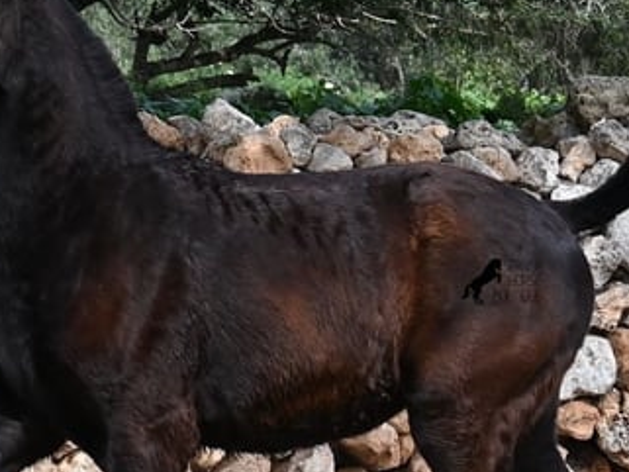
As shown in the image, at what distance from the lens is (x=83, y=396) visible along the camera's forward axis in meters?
9.82

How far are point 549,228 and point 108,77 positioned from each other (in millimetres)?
1316

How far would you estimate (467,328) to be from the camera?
10.4 m

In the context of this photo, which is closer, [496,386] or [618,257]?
[496,386]

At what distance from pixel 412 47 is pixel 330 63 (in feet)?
22.0

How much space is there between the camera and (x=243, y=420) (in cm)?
1025

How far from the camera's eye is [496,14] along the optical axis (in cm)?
2530

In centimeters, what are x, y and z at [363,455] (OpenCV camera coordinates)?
(21, 94, 1698)

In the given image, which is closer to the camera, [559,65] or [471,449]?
[471,449]

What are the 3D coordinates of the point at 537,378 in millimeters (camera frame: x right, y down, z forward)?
(588, 377, 10496)

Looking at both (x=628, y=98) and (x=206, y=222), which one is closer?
(x=206, y=222)

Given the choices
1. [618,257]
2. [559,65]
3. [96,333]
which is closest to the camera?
[96,333]

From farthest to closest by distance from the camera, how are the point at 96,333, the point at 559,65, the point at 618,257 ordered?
the point at 559,65
the point at 618,257
the point at 96,333

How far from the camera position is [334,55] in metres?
30.9

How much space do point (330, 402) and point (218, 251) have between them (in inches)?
20.8

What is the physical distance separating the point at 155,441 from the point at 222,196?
94 cm

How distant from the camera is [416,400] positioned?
34.3ft

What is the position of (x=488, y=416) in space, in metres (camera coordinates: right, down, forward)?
(0.45, 0.47, 10.33)

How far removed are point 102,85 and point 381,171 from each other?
1.01 m

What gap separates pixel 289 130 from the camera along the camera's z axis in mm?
17132

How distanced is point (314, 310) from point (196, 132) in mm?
6869

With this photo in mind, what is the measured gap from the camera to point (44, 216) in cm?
996

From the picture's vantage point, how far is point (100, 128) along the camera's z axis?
33.5 ft
